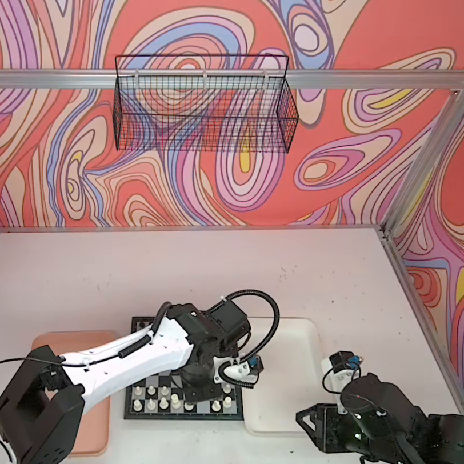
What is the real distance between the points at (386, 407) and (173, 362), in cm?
26.6
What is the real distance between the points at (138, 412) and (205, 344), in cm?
34.9
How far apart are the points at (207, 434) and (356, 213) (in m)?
0.818
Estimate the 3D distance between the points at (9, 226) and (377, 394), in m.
1.092
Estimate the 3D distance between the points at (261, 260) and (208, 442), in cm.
53.4
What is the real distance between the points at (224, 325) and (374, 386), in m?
0.228
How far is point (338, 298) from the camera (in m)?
1.084
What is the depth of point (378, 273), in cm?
114.8
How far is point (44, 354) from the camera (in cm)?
48.8
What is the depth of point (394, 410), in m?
0.500
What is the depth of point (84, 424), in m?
0.878
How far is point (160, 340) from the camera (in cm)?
55.8
